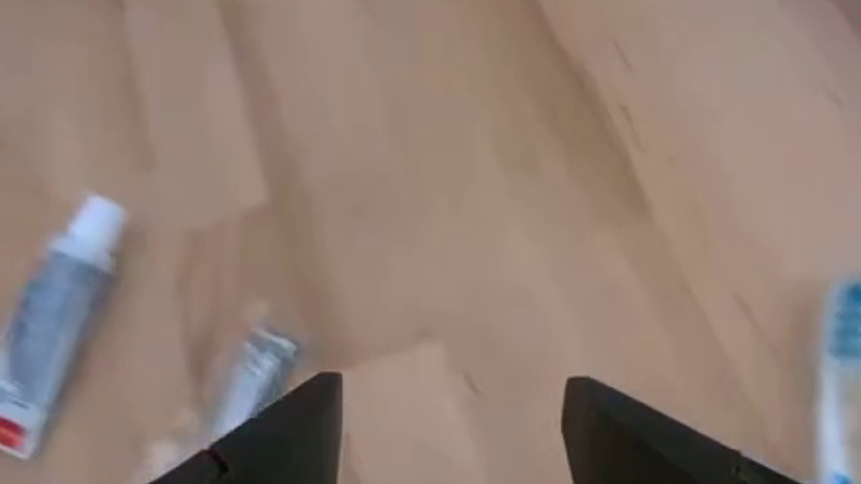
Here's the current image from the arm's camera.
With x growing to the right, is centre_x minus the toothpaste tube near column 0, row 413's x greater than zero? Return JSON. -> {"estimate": "yes"}
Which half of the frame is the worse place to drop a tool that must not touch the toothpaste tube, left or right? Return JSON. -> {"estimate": "left"}
